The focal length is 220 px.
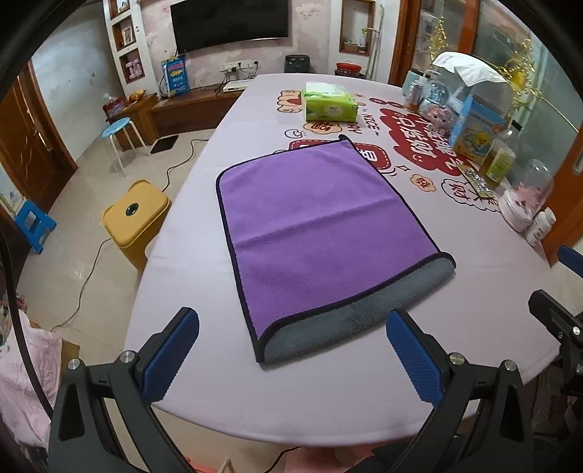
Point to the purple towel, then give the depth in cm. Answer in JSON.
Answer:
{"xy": [320, 226], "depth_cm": 31.8}

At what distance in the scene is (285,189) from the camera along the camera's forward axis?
358 millimetres

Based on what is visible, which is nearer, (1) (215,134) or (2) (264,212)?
(2) (264,212)

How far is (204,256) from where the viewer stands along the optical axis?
298 mm

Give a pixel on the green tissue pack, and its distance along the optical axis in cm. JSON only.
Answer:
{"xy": [329, 103], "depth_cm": 45.8}

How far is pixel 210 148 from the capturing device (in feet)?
1.455

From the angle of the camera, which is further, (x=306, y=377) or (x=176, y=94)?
(x=176, y=94)

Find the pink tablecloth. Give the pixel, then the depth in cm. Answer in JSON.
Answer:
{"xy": [364, 393], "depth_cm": 20.2}

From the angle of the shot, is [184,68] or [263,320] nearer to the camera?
[263,320]

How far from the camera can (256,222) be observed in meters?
0.322

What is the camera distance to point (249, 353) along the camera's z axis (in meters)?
0.230

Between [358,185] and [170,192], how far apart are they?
150.2cm

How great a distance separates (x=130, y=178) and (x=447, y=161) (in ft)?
7.275

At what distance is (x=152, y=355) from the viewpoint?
0.222 feet

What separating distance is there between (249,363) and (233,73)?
8.000 ft

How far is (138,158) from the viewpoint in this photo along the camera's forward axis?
69.05 inches

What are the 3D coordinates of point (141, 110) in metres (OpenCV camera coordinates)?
(-1.474, -1.352, 1.535)

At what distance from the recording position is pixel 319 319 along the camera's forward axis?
0.776 ft

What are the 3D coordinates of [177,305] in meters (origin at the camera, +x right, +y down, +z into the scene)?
(-0.146, 0.076, 0.258)

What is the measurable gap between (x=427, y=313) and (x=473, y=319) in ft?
0.296
